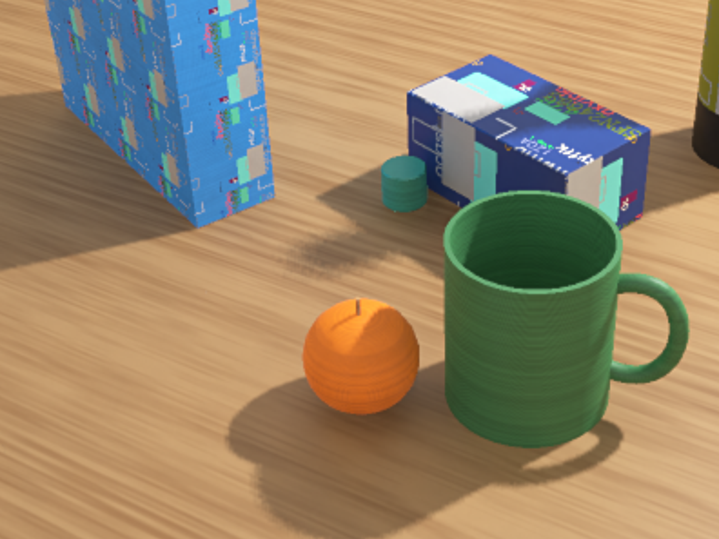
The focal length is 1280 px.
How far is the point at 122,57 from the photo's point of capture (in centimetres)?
82.5

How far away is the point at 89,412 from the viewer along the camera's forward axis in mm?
693

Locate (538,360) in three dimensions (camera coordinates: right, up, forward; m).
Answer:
(0.087, -0.044, 0.620)

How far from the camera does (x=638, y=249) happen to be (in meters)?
0.789

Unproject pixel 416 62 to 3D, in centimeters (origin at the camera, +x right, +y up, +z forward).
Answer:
(4.5, 16.3, 100.1)

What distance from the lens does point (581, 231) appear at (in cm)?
66.3

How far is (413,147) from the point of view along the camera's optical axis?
847mm

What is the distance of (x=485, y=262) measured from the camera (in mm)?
684

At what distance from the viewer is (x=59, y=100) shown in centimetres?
97.5

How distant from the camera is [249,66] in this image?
2.590ft

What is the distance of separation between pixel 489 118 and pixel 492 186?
0.042 meters

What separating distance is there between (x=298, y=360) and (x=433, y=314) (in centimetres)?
8.5

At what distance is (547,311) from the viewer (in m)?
0.602

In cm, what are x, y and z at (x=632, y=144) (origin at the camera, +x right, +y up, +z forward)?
(16.6, 7.6, 77.0)
